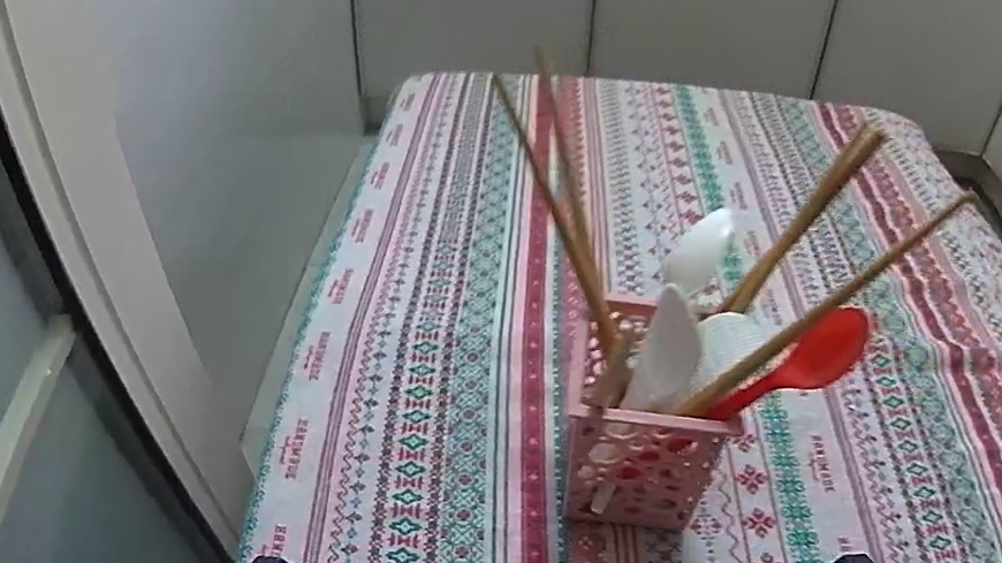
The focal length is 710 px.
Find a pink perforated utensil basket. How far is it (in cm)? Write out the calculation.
Pixel: (642, 465)
Edge pixels: (567, 413), (741, 428)
Size in pixels = √((741 - 567)² + (428 - 413)²) = 175 px
Physical size ≈ 7.5 cm
Distance from the camera = focal length × physical size / size in pixels = 710 × 7.5 / 175 = 30.4 cm
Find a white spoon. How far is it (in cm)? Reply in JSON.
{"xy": [692, 263], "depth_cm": 32.3}
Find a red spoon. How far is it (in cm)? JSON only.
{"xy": [833, 345], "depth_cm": 26.6}
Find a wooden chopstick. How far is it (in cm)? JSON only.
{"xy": [865, 143], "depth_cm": 28.9}
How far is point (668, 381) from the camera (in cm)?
32.0
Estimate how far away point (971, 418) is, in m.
0.445
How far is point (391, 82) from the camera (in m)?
1.148
